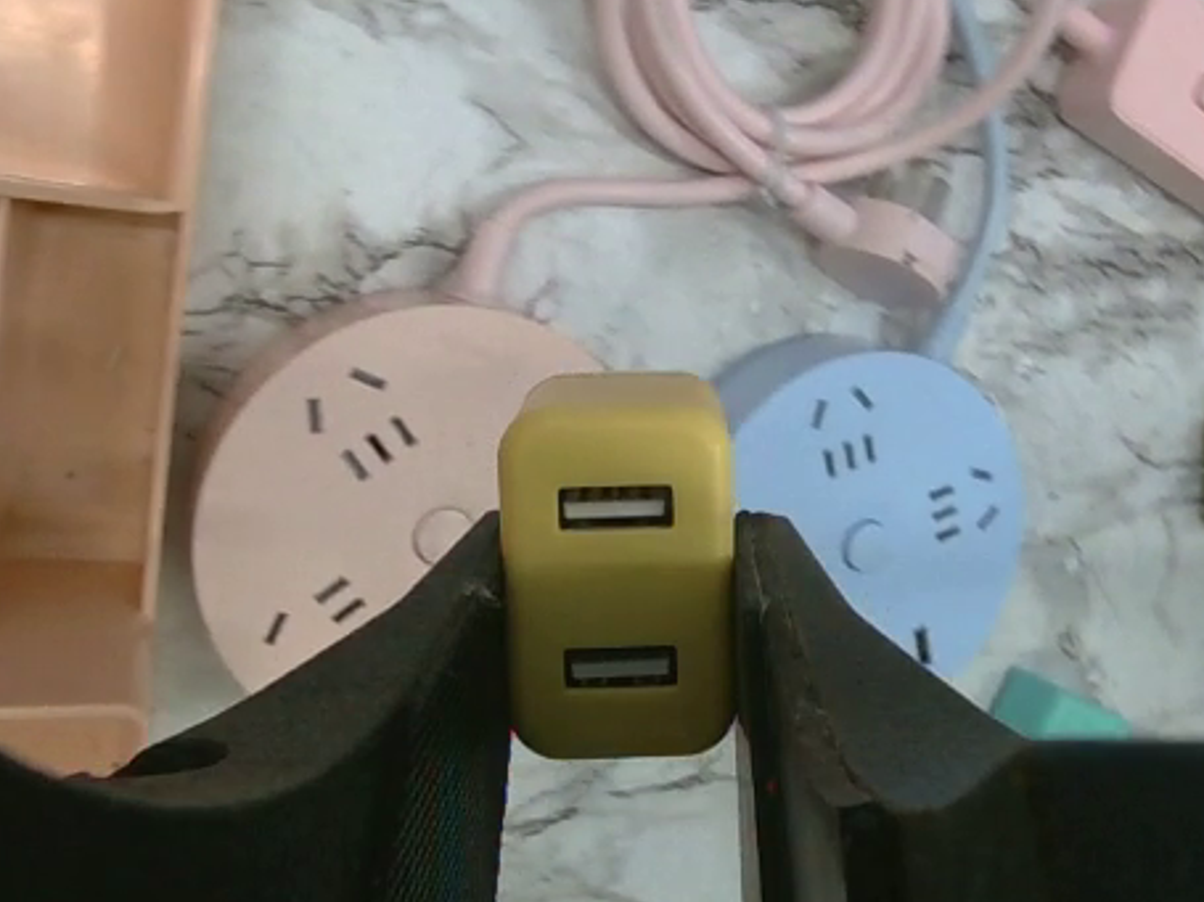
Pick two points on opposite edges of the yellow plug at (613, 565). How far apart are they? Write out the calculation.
Real size ≈ 2.5 cm
Endpoints: (504, 569), (732, 561)
Apparent size = √((732 - 504)² + (569 - 561)²) = 228 px
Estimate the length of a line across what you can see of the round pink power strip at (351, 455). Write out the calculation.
Real size ≈ 8.9 cm
Endpoints: (201, 606), (497, 310)
Apparent size = √((497 - 201)² + (606 - 310)²) = 419 px
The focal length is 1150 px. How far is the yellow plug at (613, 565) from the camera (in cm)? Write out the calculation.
Distance = focal length × real size / apparent size = 1150 × 2.5 / 228 = 12.6 cm
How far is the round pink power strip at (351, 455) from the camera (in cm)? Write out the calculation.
Distance = focal length × real size / apparent size = 1150 × 8.9 / 419 = 24.4 cm
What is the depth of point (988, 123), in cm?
32.3
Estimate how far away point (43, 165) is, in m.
0.218
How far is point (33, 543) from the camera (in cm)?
24.1
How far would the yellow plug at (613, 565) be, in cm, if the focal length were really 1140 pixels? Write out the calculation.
Distance = focal length × real size / apparent size = 1140 × 2.5 / 228 = 12.5 cm
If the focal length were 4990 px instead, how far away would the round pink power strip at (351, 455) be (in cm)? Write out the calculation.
Distance = focal length × real size / apparent size = 4990 × 8.9 / 419 = 106.0 cm
